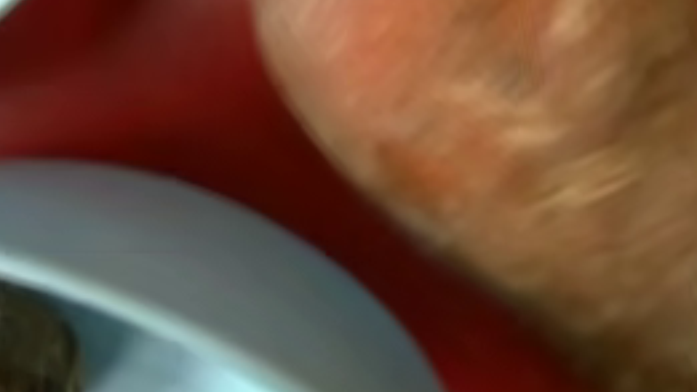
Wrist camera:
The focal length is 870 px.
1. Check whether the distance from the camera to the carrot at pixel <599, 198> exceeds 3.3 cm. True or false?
true
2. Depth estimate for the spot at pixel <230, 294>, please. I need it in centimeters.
Around 8.5 cm.
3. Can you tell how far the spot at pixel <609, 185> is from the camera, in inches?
It's about 2.6 in away.
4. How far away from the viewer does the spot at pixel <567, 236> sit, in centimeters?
Roughly 6.7 cm from the viewpoint.
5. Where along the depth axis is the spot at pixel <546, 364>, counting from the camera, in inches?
4.4 in.
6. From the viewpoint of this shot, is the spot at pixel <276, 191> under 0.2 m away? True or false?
true
